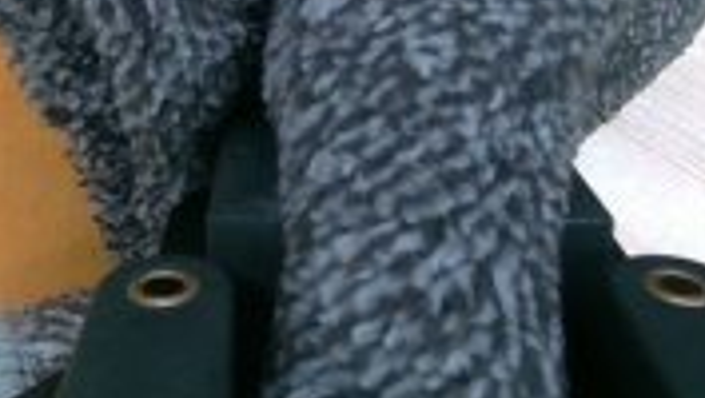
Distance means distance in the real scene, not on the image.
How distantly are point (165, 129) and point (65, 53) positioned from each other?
13 millimetres

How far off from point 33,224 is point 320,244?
0.172ft

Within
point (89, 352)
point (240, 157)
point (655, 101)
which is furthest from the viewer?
point (655, 101)

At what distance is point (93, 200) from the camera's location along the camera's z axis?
0.102 meters

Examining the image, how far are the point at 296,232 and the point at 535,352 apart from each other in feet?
0.070

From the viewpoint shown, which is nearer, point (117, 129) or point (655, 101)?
point (117, 129)

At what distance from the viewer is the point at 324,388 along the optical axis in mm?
67

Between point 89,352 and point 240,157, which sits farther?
point 240,157

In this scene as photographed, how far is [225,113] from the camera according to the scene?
9.4 centimetres

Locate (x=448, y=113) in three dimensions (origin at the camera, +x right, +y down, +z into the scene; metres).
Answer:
(0.008, -0.007, 0.072)

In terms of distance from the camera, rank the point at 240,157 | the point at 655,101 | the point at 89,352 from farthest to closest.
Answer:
the point at 655,101, the point at 240,157, the point at 89,352

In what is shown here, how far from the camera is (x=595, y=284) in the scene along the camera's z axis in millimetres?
81

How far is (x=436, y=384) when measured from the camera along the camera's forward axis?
0.215 ft

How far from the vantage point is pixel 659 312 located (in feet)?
0.240

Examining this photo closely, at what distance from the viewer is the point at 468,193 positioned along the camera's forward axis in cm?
7.1

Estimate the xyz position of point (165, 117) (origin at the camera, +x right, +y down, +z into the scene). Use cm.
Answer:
(-2.0, -0.9, 9.0)

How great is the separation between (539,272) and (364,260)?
14 millimetres

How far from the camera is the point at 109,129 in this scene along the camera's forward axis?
0.094 metres

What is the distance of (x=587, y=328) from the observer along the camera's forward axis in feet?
0.262

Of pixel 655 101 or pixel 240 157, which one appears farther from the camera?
pixel 655 101

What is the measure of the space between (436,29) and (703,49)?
169mm

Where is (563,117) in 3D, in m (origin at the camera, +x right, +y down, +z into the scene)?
(0.019, -0.007, 0.079)

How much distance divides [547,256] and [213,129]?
0.039m
